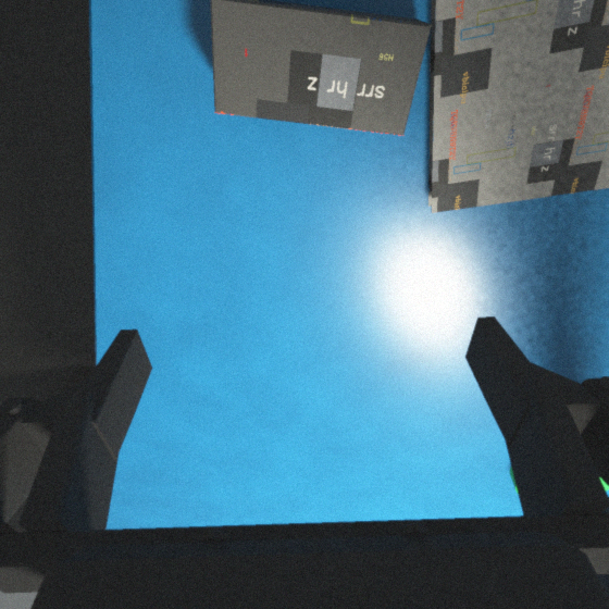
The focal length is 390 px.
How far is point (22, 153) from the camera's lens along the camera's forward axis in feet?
3.20

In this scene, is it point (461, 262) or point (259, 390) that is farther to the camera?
point (259, 390)

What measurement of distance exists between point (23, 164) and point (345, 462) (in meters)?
1.08

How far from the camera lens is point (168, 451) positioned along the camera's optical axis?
0.41 m

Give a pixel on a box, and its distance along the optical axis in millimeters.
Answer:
(315,64), 160 millimeters

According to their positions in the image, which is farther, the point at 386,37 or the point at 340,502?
the point at 340,502

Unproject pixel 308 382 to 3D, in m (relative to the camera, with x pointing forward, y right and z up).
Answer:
(0.333, 0.003, -0.066)

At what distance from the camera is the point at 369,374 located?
0.32 m

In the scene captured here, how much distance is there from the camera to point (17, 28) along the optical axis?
81.1 centimetres

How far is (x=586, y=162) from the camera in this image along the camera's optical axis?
200 mm

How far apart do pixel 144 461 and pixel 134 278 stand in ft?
0.83

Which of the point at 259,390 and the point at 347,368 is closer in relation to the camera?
the point at 347,368

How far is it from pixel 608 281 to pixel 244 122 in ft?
0.81

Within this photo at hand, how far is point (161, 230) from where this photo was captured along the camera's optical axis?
247 mm

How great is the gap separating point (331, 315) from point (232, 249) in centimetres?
8.5

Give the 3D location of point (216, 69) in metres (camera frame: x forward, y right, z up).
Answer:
(0.162, -0.036, 0.097)

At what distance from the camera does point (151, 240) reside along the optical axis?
0.25 m

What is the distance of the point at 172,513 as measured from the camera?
1.681ft
